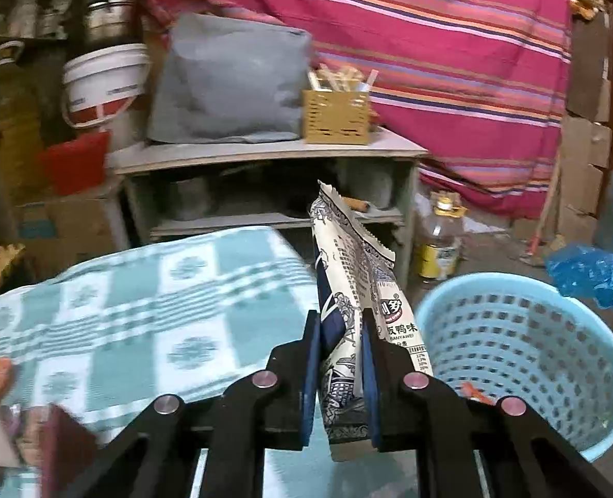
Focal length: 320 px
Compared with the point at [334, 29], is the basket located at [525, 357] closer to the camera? Yes.
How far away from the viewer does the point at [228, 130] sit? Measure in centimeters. 77.6 centimeters.
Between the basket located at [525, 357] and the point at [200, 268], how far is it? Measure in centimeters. 45.3 centimeters.
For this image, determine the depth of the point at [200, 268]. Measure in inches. 16.0 inches.
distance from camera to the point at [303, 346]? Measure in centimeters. 9.4 centimeters.
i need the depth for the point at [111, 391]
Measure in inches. 9.3 inches.
